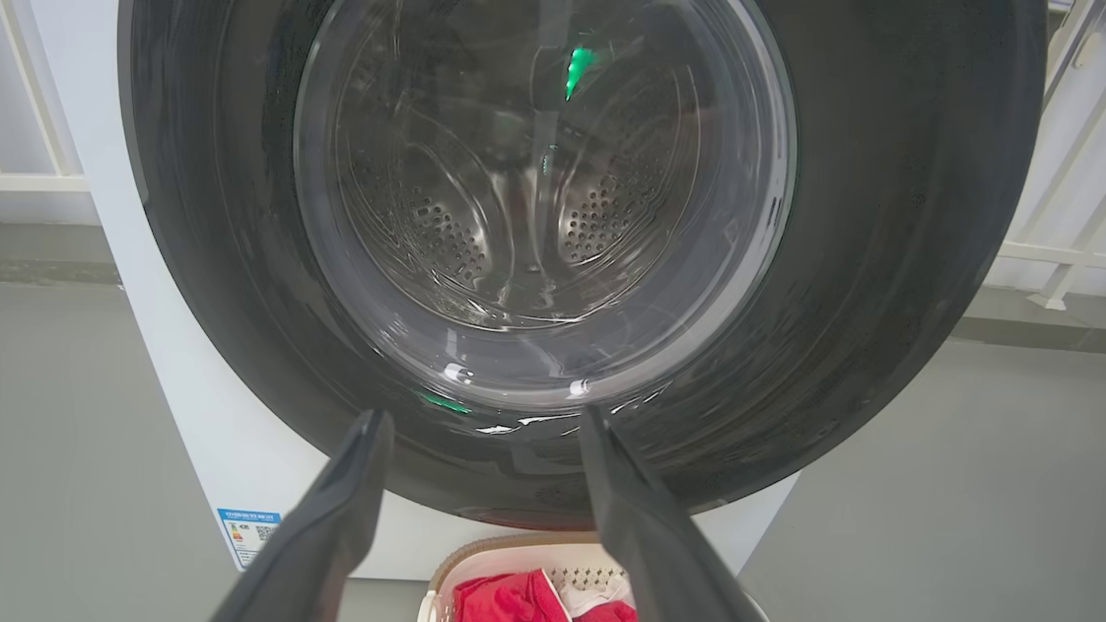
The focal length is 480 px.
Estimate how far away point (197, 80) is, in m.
0.286
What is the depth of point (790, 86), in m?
0.273
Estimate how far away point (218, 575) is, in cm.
58.4
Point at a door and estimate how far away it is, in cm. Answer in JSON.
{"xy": [484, 412], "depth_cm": 40.5}
